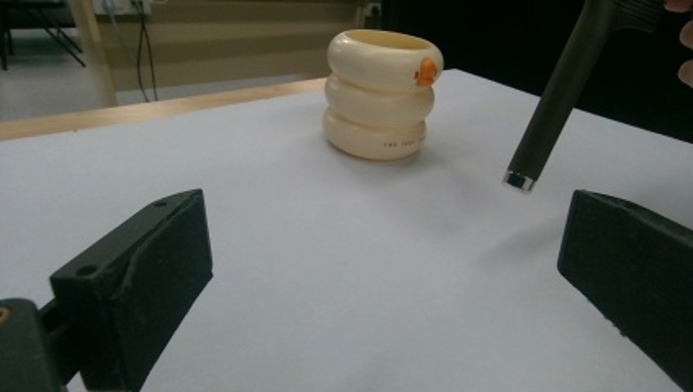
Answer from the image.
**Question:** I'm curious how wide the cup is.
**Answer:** 9.6 centimetres

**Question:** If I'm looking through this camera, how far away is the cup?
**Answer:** 29.5 centimetres

